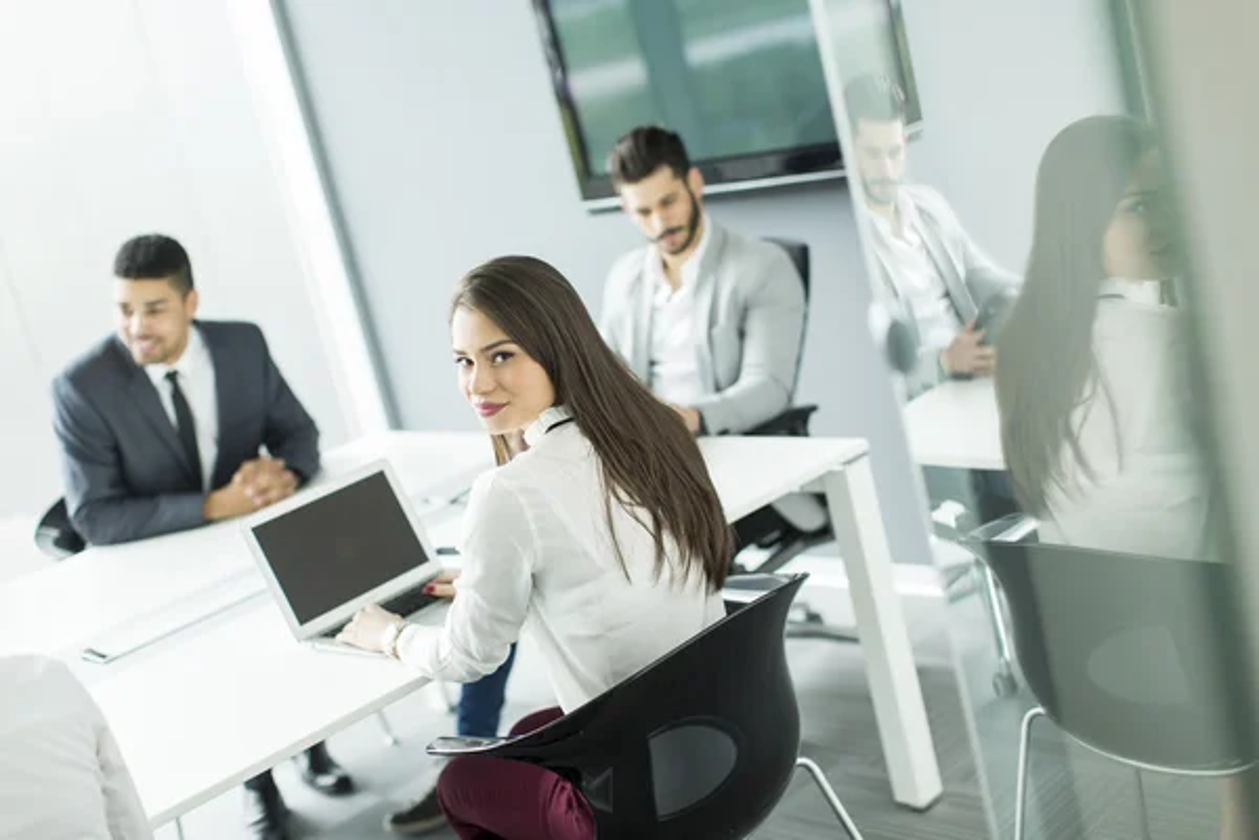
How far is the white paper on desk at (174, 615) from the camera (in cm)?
263.5
